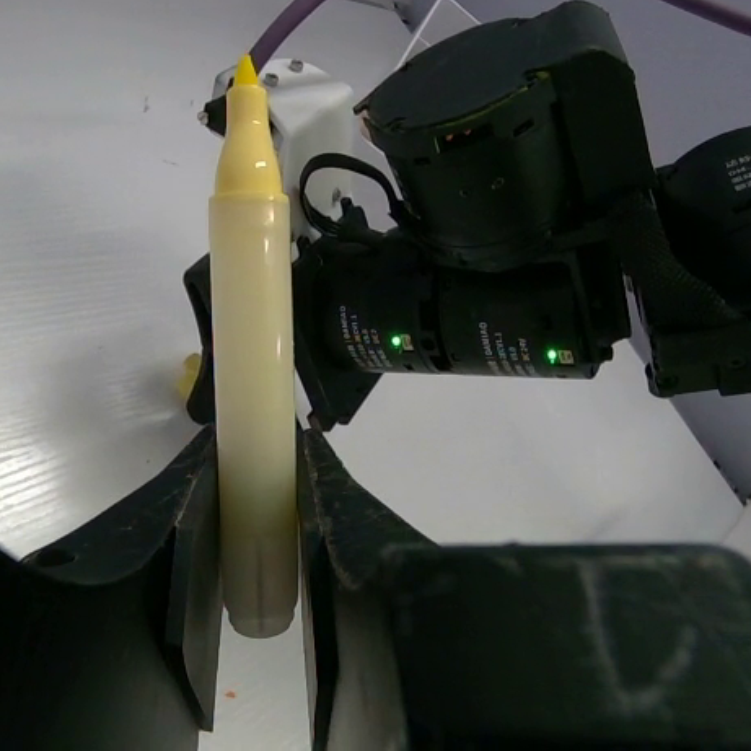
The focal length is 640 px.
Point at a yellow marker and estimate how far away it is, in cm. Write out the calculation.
Pixel: (248, 217)
Opposite edges: (214, 348), (292, 345)
Size in pixels = sqrt((292 - 214)**2 + (348 - 345)**2) = 78 px
Physical size ~ 1.4 cm
Distance from the camera = focal length * physical size / size in pixels = 640 * 1.4 / 78 = 11.5 cm
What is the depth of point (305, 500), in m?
0.10
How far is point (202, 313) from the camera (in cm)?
26.0
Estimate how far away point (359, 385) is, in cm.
28.7
